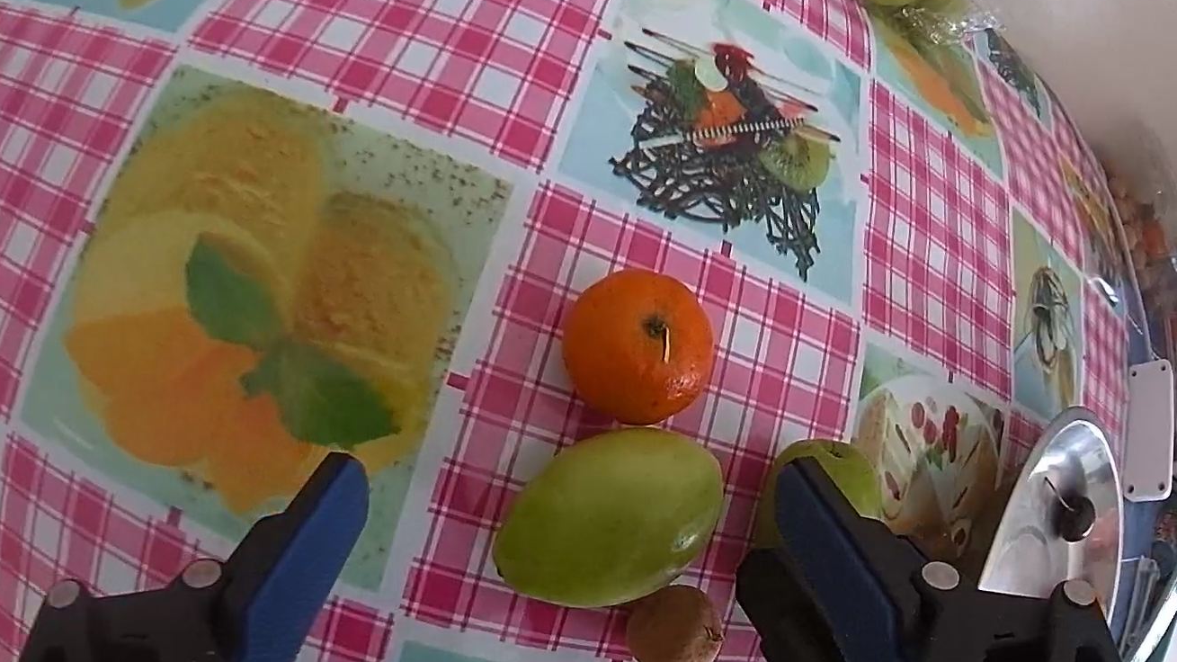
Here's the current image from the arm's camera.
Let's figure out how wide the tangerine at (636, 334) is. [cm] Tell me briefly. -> Something like 3.5 centimeters.
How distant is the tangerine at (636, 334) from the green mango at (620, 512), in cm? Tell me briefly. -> Around 3.9 centimeters.
